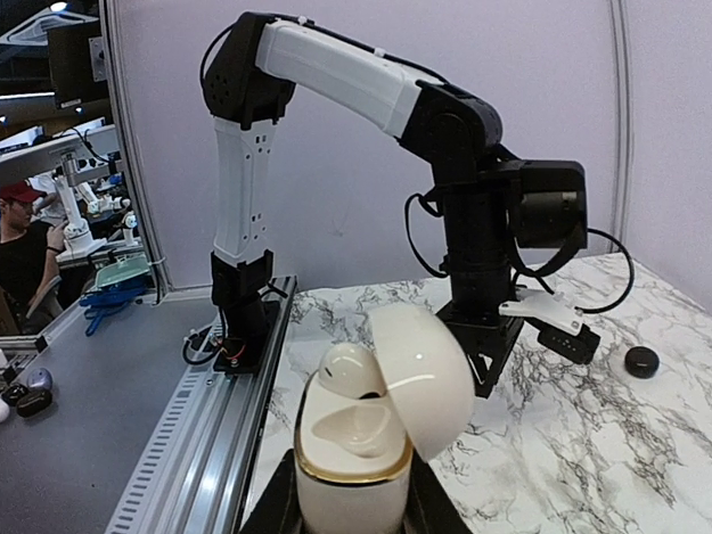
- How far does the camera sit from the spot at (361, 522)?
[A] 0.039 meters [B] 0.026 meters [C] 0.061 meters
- C
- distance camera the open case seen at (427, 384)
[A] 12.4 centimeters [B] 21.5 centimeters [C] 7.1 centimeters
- C
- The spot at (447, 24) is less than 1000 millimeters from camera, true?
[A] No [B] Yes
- B
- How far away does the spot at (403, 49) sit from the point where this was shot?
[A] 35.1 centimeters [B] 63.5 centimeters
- B
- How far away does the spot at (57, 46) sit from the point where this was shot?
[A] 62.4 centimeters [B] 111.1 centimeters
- A
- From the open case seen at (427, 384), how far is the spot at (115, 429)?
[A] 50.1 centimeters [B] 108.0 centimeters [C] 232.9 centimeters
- A
